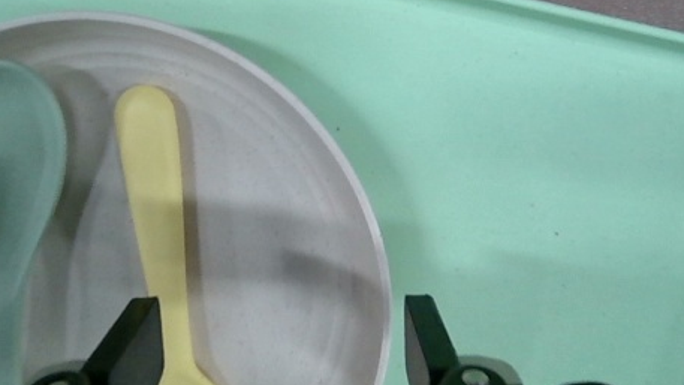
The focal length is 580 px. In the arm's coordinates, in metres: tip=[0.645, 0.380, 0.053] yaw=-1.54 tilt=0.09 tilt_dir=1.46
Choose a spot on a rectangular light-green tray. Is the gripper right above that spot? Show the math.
Rectangular light-green tray: at (578, 174)
Going straight down, the gripper lands at: (302, 257)
Error right in the picture ≈ 0.100 m
Error up in the picture ≈ 0.030 m
Picture right, in the arm's axes = (cos(yaw), sin(yaw)) = (cos(-1.54), sin(-1.54)) = (0.031, -1.000)
Picture up, in the arm's axes = (-sin(yaw), cos(yaw)) = (1.000, 0.031)
Move = error right · picture right + error up · picture up = 0.100 · (0.031, -1.000) + 0.030 · (1.000, 0.031) = (0.033, -0.099) m
Goal = tip + move = (0.645, 0.380) + (0.033, -0.099) = (0.678, 0.281) m
Length of the move = √(0.033² + (-0.099)²) = 0.104 m
Lined up (within 0.02 m)? 0.104 ≥ 0.02, so no
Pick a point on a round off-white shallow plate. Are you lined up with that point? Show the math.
Round off-white shallow plate: at (289, 282)
Going straight down, the gripper lands at: (302, 257)
Error right in the picture ≈ -0.004 m
Error up in the picture ≈ -0.010 m
Picture right, in the arm's axes = (cos(yaw), sin(yaw)) = (cos(-1.54), sin(-1.54)) = (0.031, -1.000)
Picture up, in the arm's axes = (-sin(yaw), cos(yaw)) = (1.000, 0.031)
Move = error right · picture right + error up · picture up = -0.004 · (0.031, -1.000) + (-0.010) · (1.000, 0.031) = (-0.010, 0.004) m
Goal = tip + move = (0.645, 0.380) + (-0.010, 0.004) = (0.635, 0.384) m
Length of the move = √((-0.010)² + 0.004²) = 0.011 m
Lined up (within 0.02 m)? 0.011 < 0.02, so yes
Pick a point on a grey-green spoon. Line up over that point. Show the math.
Grey-green spoon: at (12, 122)
Going straight down, the gripper lands at: (302, 257)
Error right in the picture ≈ -0.096 m
Error up in the picture ≈ 0.053 m
Picture right, in the arm's axes = (cos(yaw), sin(yaw)) = (cos(-1.54), sin(-1.54)) = (0.031, -1.000)
Picture up, in the arm's axes = (-sin(yaw), cos(yaw)) = (1.000, 0.031)
Move = error right · picture right + error up · picture up = -0.096 · (0.031, -1.000) + 0.053 · (1.000, 0.031) = (0.050, 0.098) m
Goal = tip + move = (0.645, 0.380) + (0.050, 0.098) = (0.695, 0.478) m
Length of the move = √(0.050² + 0.098²) = 0.110 m
Lined up before moving (within 0.02 m)? 0.110 ≥ 0.02, so no
